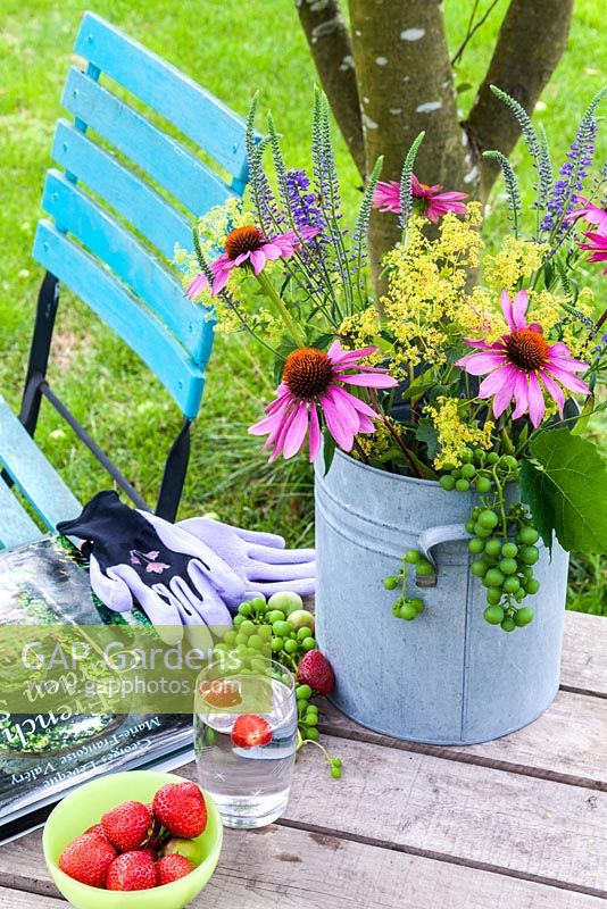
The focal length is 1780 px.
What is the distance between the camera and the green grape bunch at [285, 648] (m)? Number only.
1.30
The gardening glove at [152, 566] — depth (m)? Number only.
1.39
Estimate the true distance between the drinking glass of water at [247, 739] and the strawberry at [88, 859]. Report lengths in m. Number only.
0.13
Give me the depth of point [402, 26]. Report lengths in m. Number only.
1.61
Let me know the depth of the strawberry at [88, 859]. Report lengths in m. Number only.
1.09
